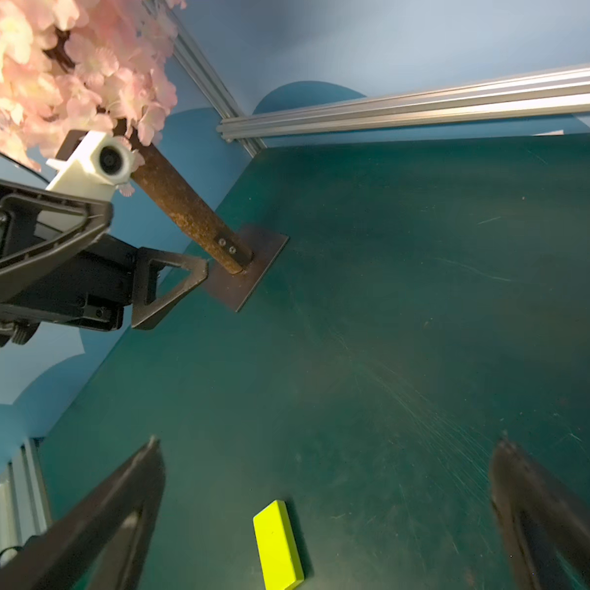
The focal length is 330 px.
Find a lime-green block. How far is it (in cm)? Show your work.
Location: (278, 546)
Opposite edges: (258, 550), (295, 542)
Apparent size = √((295 - 258)² + (550 - 542)²) = 38 px
True size ≈ 3.6 cm
Depth = focal length · true size / apparent size = 330 · 3.6 / 38 = 31.3 cm
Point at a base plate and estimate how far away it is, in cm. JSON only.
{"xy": [247, 264], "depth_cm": 56.0}
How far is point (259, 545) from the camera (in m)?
0.306
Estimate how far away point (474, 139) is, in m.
0.468
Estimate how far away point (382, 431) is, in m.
0.317
